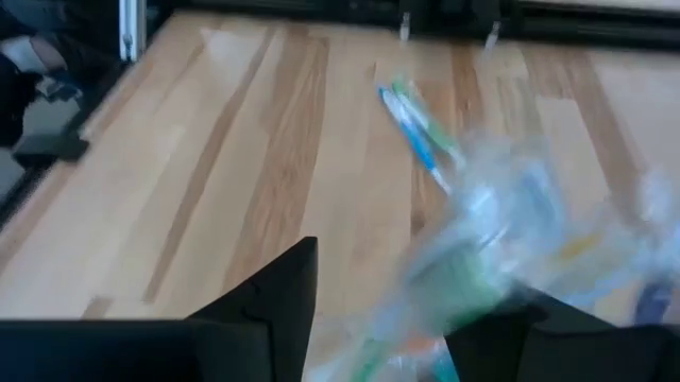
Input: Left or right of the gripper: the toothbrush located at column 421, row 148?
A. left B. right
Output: B
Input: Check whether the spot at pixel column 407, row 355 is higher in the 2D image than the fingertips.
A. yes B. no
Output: B
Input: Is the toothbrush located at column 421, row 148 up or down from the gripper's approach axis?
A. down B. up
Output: A
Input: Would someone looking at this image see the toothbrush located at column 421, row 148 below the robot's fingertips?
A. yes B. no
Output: B
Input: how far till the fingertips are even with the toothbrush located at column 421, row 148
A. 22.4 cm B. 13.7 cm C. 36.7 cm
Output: A
